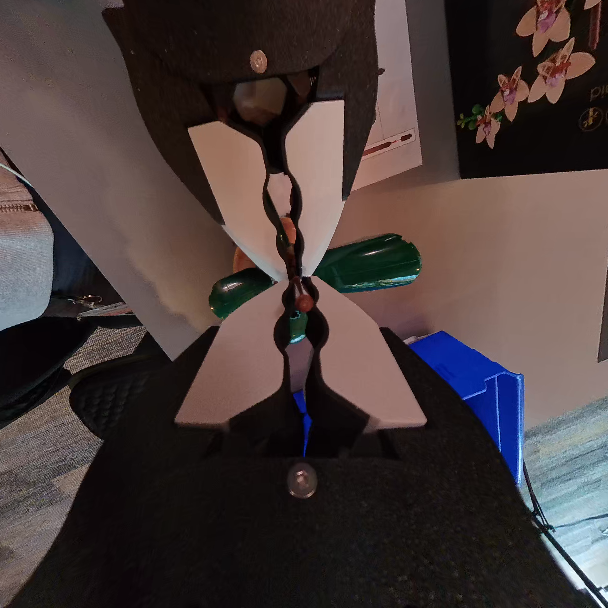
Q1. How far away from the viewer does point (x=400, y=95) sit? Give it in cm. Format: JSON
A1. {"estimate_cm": 23.3}

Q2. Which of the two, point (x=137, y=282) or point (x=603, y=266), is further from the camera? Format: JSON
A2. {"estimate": "point (x=603, y=266)"}

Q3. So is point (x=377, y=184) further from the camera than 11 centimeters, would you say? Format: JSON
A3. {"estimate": true}

